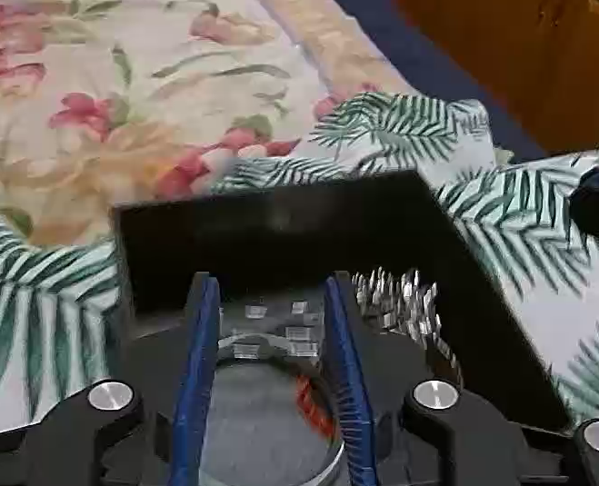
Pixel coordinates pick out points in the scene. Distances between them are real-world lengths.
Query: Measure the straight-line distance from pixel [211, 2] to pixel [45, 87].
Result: 41.2 cm
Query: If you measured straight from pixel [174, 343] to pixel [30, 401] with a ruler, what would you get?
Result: 13.0 cm
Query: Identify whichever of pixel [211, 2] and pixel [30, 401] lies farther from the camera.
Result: pixel [211, 2]
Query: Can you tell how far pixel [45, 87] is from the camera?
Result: 74.9 cm
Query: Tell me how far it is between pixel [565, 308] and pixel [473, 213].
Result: 7.6 cm
